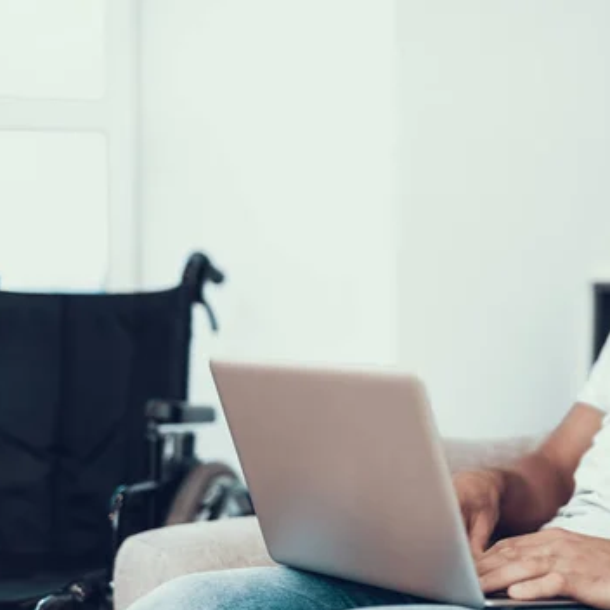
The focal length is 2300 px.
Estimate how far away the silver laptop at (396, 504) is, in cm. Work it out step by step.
Endpoints: (212, 361), (569, 602)
True size: about 41.1 cm
Size in pixels = sqrt((569 - 212)^2 + (602 - 361)^2) = 431 px
Depth = focal length * true size / size in pixels = 2300 * 41.1 / 431 = 219.3 cm
